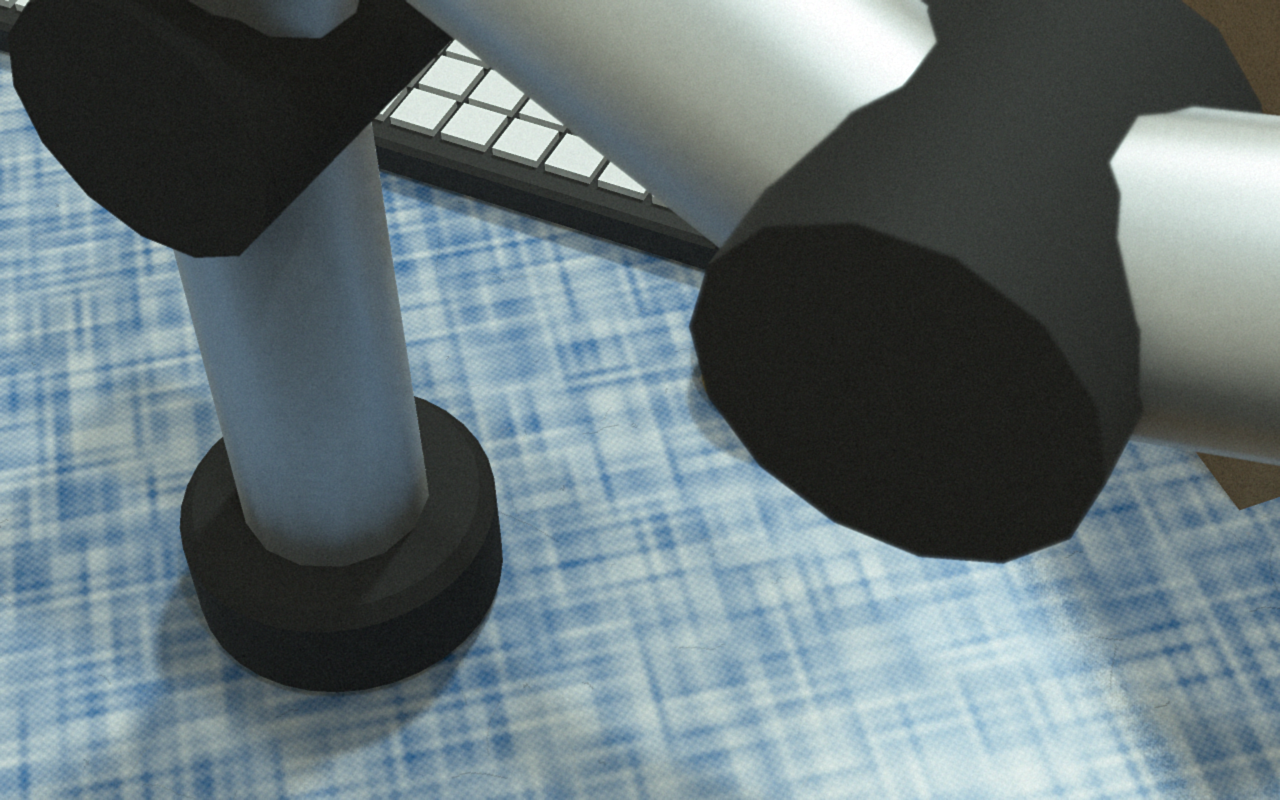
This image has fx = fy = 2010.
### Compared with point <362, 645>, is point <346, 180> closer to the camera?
yep

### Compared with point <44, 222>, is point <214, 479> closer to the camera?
yep

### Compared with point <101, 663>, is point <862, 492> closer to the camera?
yep

